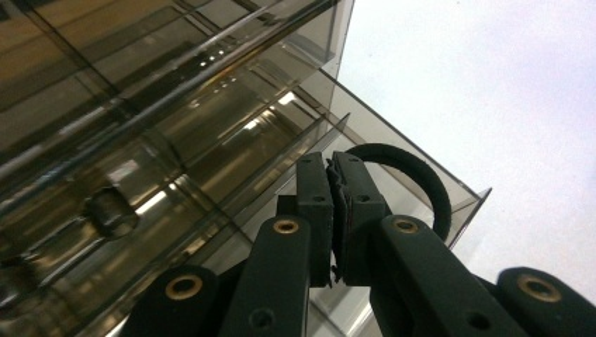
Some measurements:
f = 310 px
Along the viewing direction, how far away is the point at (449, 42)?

248 millimetres

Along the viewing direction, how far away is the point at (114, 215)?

77 millimetres

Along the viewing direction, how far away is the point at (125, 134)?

73 millimetres

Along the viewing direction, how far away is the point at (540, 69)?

239 millimetres

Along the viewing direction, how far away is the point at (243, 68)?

91 millimetres

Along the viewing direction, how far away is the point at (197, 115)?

90 millimetres

